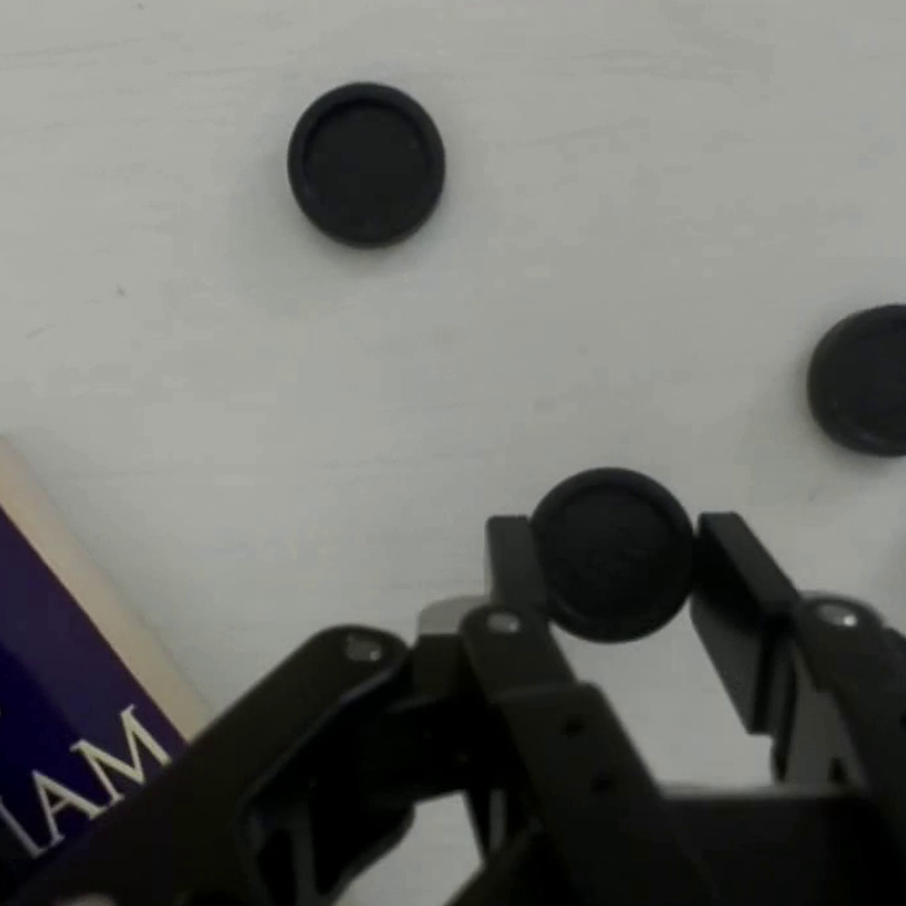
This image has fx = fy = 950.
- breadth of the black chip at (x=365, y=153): 3.0 centimeters.
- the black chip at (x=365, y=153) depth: 18.7 centimeters.
